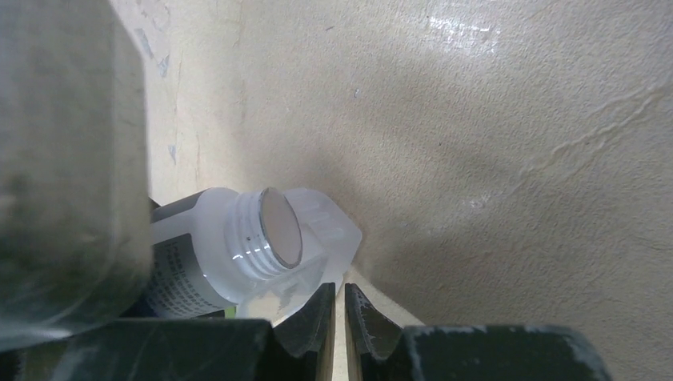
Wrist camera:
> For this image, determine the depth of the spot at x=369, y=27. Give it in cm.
Somewhere near 12.8cm.
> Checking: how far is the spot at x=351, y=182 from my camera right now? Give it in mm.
The camera is 153mm from the spot at x=351, y=182.
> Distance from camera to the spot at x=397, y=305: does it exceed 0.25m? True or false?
false
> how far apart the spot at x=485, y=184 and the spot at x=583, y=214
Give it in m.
Approximately 0.028m.
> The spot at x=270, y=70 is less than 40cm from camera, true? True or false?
true
